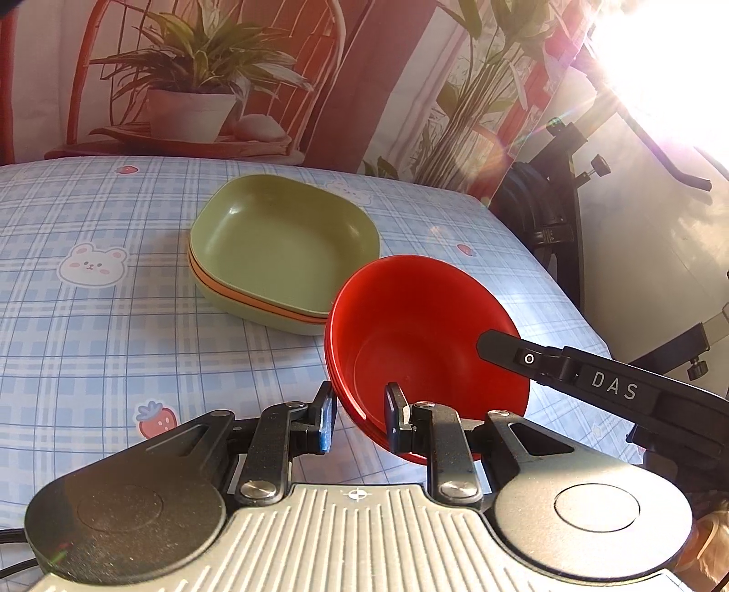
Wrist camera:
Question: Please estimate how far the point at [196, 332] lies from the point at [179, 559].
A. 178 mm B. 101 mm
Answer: A.

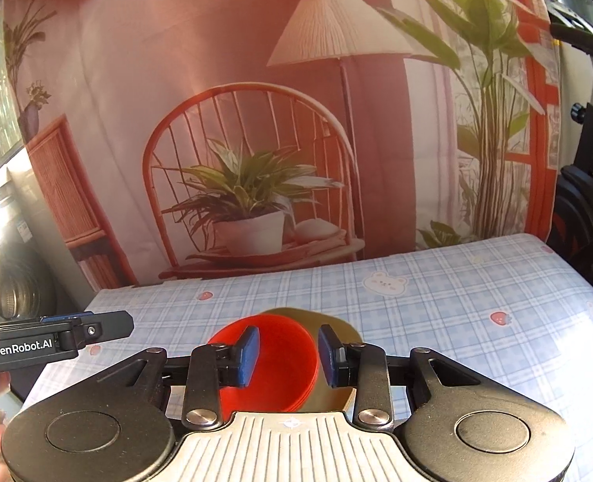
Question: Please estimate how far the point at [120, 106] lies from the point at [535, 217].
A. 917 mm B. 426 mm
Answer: A.

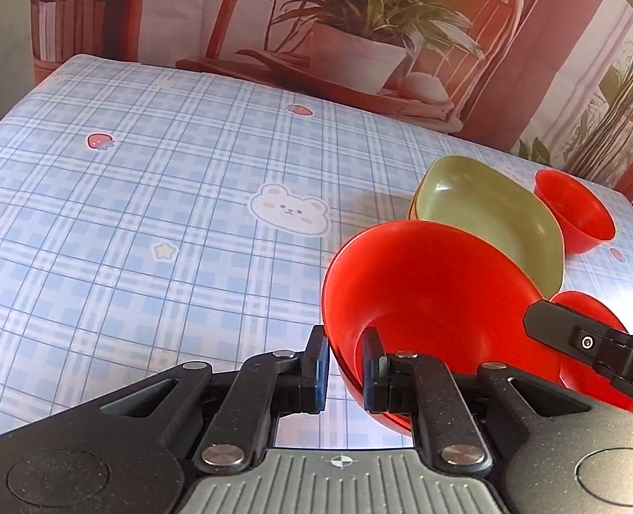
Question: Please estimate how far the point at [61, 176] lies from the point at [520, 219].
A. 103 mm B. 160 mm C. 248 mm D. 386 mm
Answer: D.

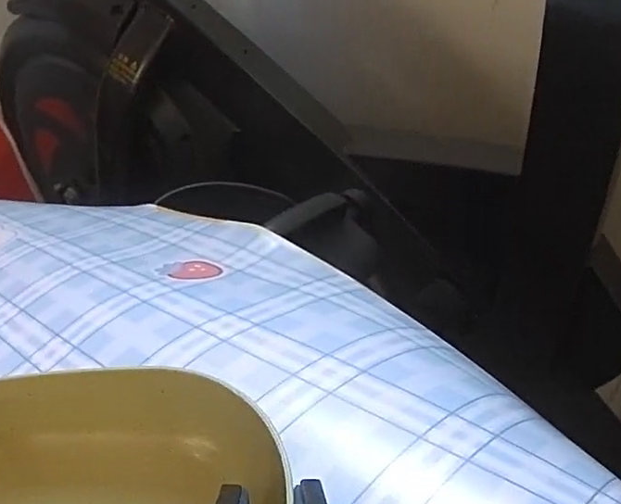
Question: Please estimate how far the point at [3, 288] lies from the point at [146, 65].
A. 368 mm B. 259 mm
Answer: A.

